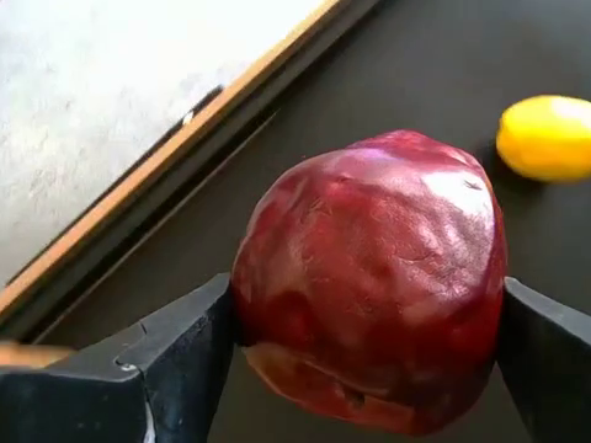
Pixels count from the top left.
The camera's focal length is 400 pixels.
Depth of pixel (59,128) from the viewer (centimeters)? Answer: Estimated at 126.8 centimeters.
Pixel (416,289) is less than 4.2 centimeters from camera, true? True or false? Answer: False.
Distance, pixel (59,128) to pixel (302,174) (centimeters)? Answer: Roughly 139.6 centimeters in a straight line.
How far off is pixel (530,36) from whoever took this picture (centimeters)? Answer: Estimated at 27.7 centimeters.
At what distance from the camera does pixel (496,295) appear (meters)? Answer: That's 0.084 meters.
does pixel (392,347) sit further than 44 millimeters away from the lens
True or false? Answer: True.
